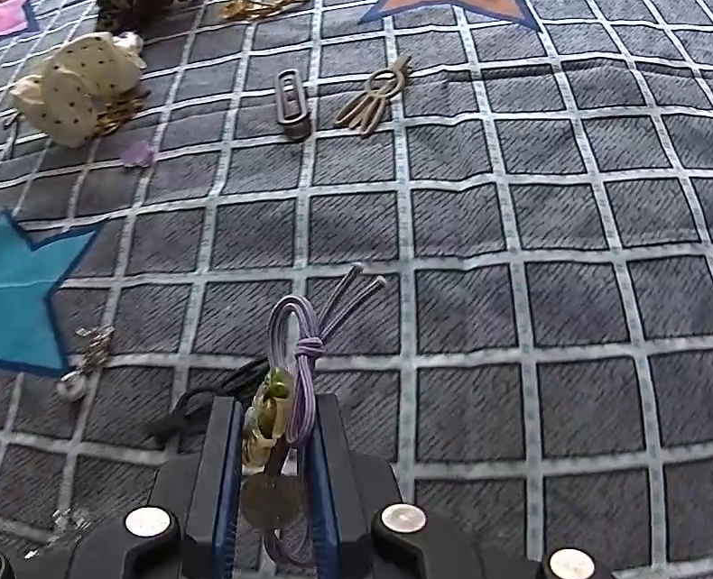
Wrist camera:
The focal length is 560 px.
am i right that the point at (449,402) is further from camera than the point at (609,110) Answer: No.
what depth is the point at (612,418) at
Give it in mm. Just the number. Answer: 171
Judging from the image, how far is the point at (566,59) from the point at (609,110) in mm? Just the number. Answer: 41
which one closer to camera, the point at (566,59) or the point at (122,325)? Answer: point at (122,325)
